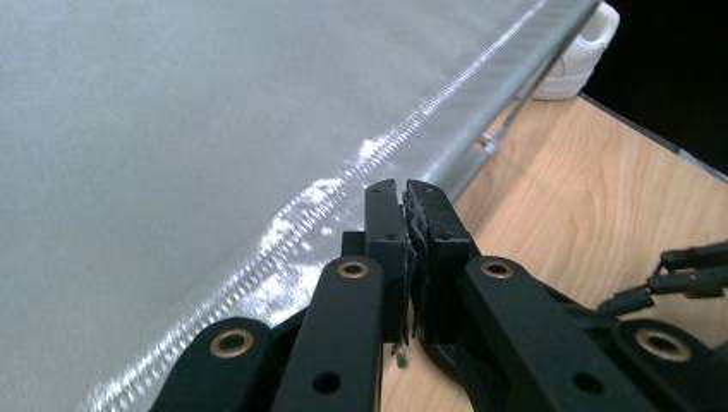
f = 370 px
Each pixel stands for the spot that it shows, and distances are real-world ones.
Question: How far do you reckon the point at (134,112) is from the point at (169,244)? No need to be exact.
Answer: 0.06 meters or so.

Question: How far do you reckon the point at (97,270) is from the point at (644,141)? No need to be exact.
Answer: 0.58 meters or so.

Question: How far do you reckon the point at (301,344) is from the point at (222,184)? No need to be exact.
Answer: 0.09 meters or so.

